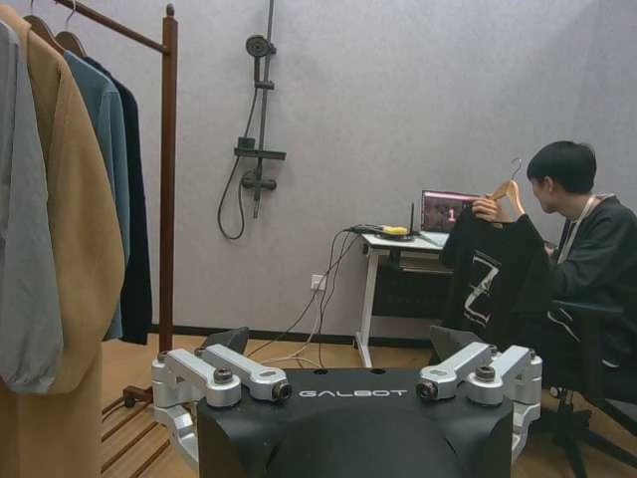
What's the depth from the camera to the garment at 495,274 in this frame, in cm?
I'd estimate 103.8 cm.
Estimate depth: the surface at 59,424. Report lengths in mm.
Looks like 718 mm.
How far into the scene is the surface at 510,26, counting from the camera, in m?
I'd say 1.893 m.
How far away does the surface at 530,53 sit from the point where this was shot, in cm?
Looks like 192.3 cm.
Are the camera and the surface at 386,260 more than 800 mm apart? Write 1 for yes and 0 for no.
1
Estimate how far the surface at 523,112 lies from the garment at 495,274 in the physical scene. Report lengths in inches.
About 54.2 in apart.
